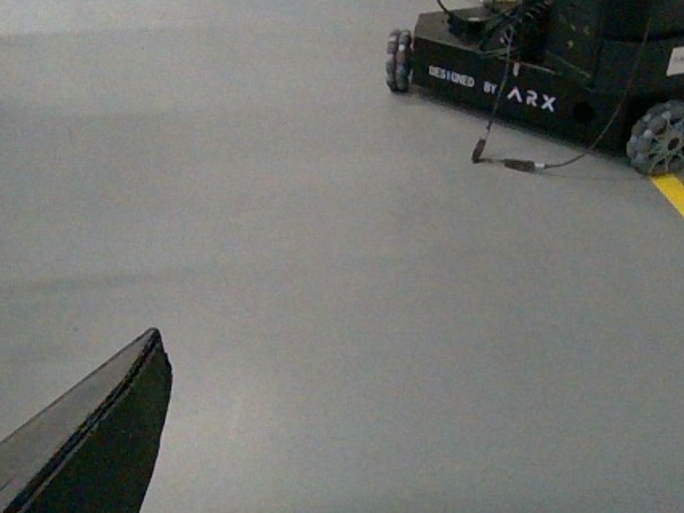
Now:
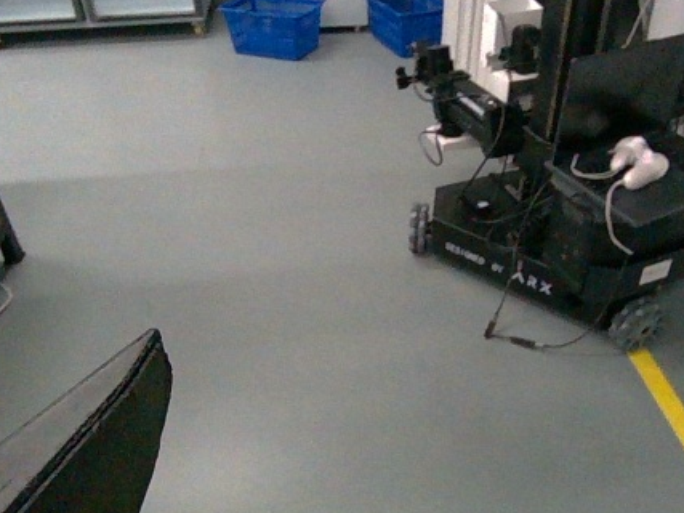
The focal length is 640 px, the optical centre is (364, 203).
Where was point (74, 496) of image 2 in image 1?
on the gripper
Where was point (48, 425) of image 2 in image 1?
on the gripper
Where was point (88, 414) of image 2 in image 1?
on the gripper
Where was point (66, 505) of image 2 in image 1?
on the gripper
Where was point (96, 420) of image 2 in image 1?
on the gripper
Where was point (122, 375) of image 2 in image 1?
on the gripper
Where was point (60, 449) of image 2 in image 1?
on the gripper
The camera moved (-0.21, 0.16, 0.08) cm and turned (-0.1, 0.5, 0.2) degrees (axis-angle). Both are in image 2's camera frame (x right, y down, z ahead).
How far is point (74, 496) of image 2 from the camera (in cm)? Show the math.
In image 1: it moves with the camera, so can't triangulate
Depth ≈ 7.4 cm
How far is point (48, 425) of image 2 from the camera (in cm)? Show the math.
In image 1: it moves with the camera, so can't triangulate
Depth ≈ 7.6 cm
